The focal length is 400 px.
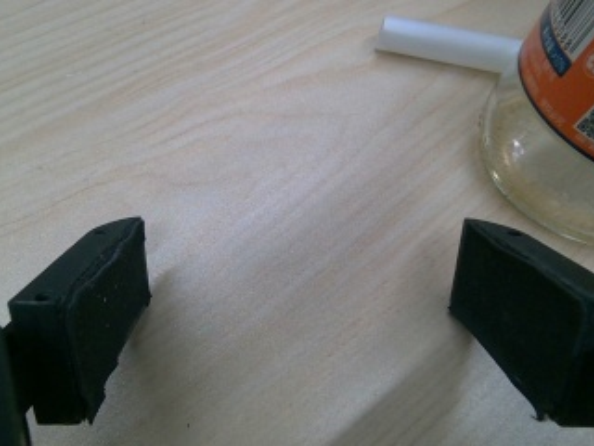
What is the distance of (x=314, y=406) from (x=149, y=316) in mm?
44

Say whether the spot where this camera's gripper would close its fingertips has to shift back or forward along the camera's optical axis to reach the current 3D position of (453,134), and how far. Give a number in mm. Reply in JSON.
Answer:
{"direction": "forward", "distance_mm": 19}

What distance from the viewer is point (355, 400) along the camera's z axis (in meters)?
0.091

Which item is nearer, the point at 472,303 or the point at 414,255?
the point at 472,303

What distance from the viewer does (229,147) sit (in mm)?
123

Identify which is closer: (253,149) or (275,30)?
(253,149)

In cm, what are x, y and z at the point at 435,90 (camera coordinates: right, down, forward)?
(4.7, -4.6, 14.2)

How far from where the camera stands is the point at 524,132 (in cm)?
10.2

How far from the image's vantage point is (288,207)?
114 mm

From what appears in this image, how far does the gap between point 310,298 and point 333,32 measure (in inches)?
4.13

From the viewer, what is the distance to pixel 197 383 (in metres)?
0.090

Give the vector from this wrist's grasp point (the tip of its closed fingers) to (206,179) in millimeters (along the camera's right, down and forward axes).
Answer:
(-28, -19, 4)

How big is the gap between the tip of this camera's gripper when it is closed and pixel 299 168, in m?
0.024

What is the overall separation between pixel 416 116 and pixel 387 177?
1.10 inches

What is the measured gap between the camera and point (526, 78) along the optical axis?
9.9 centimetres

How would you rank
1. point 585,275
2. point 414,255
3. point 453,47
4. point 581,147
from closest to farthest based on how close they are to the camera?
point 585,275, point 581,147, point 414,255, point 453,47

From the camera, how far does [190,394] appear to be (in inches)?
3.48

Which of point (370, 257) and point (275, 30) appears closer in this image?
point (370, 257)

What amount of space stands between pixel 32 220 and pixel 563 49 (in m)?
0.135

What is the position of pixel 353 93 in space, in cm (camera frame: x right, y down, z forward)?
(1.9, -4.4, 13.8)

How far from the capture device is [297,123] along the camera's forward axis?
129mm

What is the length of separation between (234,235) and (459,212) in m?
0.064

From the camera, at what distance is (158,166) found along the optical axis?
0.117 metres

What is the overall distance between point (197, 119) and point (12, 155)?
0.057 m

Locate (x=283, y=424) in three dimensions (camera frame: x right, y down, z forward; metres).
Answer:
(-0.003, 0.044, 0.087)

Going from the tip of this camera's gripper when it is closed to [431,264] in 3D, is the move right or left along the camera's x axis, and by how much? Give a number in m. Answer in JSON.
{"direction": "right", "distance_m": 0.034}

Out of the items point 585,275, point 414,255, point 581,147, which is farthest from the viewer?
point 414,255
